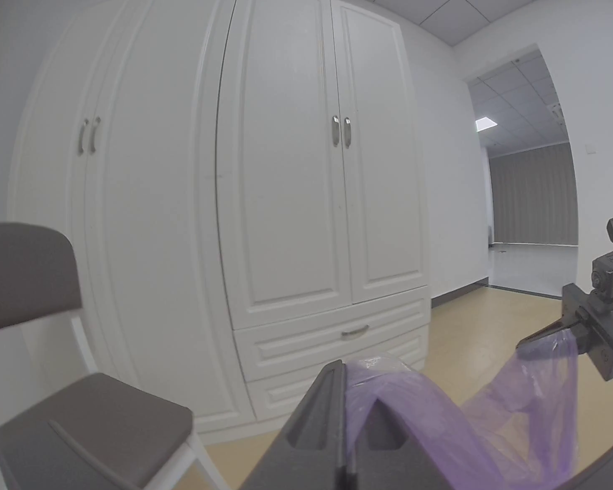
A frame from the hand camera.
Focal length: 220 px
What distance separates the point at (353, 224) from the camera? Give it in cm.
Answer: Depth: 71.6 centimetres.
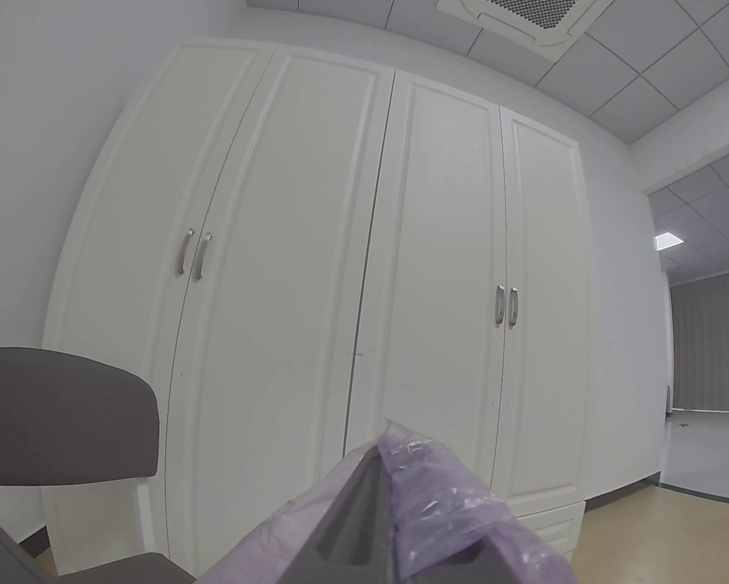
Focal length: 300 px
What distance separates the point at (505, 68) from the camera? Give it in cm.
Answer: Depth: 168.9 centimetres.
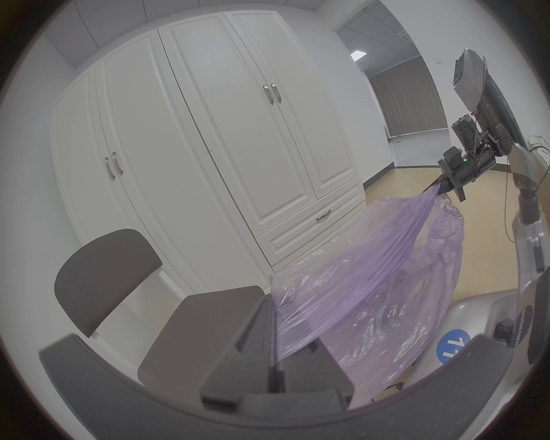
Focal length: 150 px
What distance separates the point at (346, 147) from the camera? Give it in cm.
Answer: Depth: 81.3 centimetres.
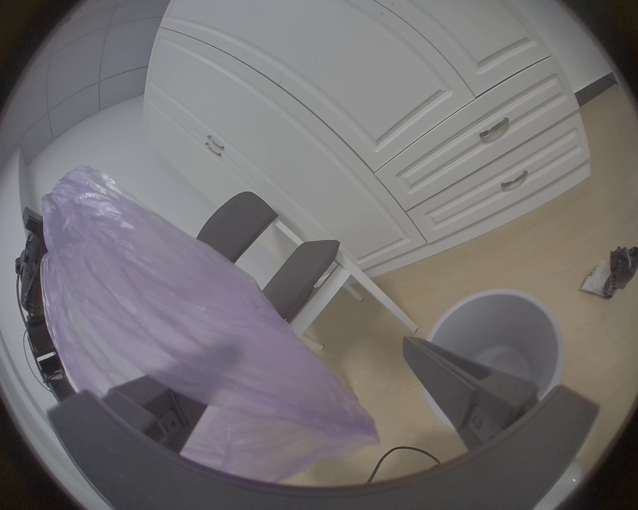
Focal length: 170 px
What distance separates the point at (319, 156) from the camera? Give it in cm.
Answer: Depth: 55.8 centimetres.
